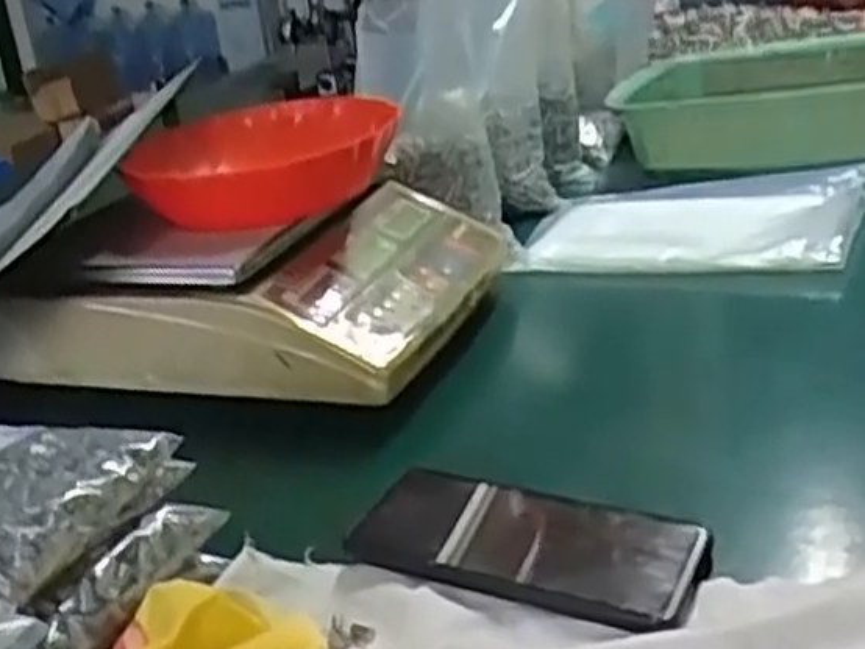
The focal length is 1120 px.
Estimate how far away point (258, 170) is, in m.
0.811
